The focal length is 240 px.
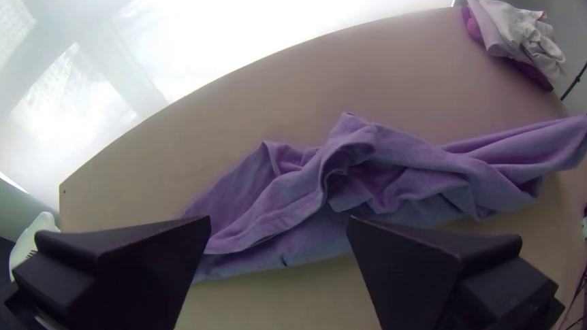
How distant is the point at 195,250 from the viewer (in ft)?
0.285

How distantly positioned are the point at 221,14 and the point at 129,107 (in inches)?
14.02

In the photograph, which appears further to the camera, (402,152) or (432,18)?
(432,18)

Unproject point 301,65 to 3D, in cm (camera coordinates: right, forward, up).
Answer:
(1.4, 34.4, 15.5)

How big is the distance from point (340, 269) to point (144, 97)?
2.041 ft

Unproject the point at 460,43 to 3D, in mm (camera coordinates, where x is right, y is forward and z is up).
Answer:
(374, 367, 264)

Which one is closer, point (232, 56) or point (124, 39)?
point (124, 39)

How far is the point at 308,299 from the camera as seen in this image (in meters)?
0.212

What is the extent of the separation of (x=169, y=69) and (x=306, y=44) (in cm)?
37.6

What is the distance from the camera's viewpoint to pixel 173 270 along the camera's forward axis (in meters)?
0.069

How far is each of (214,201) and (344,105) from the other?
20.7 cm

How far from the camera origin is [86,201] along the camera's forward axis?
27.3cm

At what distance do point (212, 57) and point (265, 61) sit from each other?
284 mm

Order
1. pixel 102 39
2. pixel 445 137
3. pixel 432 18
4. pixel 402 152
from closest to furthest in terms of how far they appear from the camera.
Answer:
1. pixel 402 152
2. pixel 445 137
3. pixel 102 39
4. pixel 432 18

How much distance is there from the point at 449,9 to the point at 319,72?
0.500 metres

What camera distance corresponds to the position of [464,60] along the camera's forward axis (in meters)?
0.342

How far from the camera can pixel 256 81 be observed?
336 millimetres

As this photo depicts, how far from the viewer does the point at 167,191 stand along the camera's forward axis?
0.890ft

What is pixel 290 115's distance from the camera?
30.5 cm

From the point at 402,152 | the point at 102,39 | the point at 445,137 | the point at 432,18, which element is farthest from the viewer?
the point at 432,18

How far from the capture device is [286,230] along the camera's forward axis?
216 millimetres

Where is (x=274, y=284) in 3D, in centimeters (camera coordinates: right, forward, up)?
(-1.8, 22.0, -12.4)

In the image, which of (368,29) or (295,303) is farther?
(368,29)
